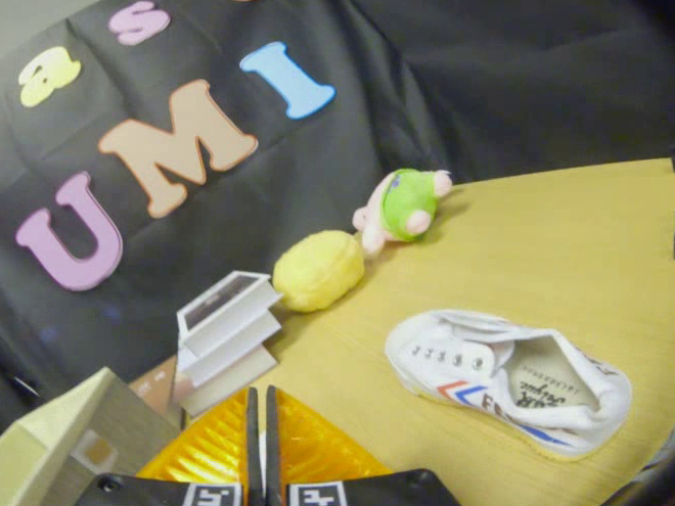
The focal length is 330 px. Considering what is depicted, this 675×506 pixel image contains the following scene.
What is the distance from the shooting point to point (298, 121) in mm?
962

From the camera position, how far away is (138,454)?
181mm

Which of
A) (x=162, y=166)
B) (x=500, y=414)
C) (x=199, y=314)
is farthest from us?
(x=162, y=166)

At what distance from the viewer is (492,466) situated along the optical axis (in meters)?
0.17

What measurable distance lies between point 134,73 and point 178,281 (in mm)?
788

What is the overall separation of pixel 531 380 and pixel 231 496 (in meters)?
0.21

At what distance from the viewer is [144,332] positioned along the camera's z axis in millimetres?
826

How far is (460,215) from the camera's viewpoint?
1.936ft

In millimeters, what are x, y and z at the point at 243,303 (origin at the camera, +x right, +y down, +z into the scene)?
(-138, 86, 481)

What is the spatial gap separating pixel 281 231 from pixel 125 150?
0.55 m

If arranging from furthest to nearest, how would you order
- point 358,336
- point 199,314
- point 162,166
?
point 162,166, point 199,314, point 358,336

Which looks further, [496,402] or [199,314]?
[199,314]

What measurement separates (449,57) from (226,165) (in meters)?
0.85

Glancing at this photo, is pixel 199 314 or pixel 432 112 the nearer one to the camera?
pixel 199 314

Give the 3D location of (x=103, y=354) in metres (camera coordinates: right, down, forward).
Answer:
(-0.667, 0.344, 0.763)

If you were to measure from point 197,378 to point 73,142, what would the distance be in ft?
2.87

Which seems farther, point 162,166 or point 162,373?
point 162,166

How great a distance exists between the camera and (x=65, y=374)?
0.70 m

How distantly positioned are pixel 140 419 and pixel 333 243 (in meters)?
0.43

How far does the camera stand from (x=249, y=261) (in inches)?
37.69

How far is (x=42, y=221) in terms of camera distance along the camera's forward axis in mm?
690

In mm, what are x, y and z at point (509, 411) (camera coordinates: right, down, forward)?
(104, 98, 151)

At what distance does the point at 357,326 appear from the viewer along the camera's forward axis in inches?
18.15
